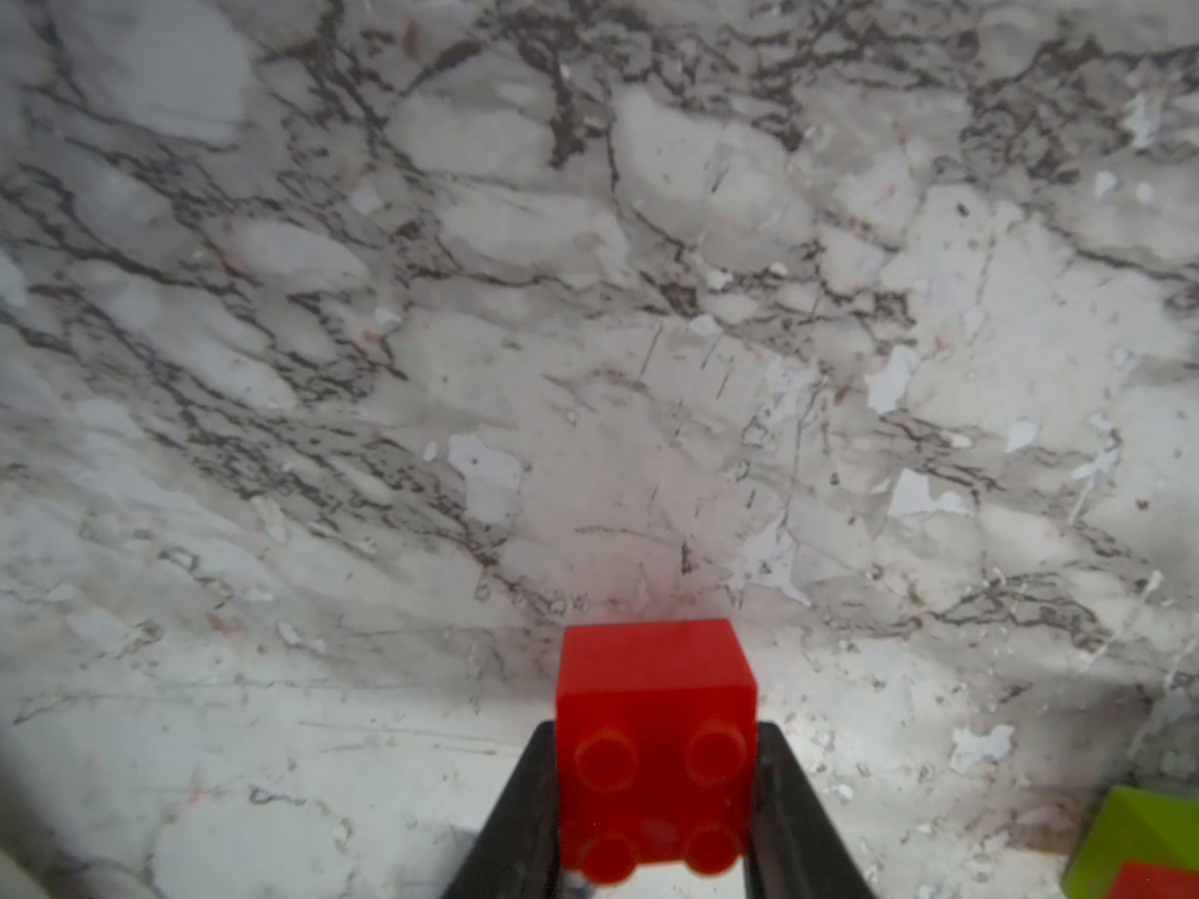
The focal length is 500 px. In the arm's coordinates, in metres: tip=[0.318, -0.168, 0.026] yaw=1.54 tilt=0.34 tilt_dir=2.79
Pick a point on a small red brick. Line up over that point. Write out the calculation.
Small red brick: pixel (656, 702)
Going straight down, the gripper lands at: (646, 743)
Gap right in the image ~ 0.000 m
Gap up in the image ~ 0.018 m
Image right, in the arm's axes = (cos(yaw), sin(yaw)) = (cos(1.54), sin(1.54)) = (0.031, 1.000)
Image up, in the arm's axes = (-sin(yaw), cos(yaw)) = (-1.000, 0.031)
Move = gap right * image right + gap up * image up = 0.000 * (0.031, 1.000) + 0.018 * (-1.000, 0.031) = (-0.018, 0.001) m
Goal = tip + move = (0.318, -0.168) + (-0.018, 0.001) = (0.300, -0.167) m
Length of the move = sqrt((-0.018)**2 + 0.001**2) = 0.018 m
Lined up to begin with (within 0.02 m)? 0.018 < 0.02, so yes
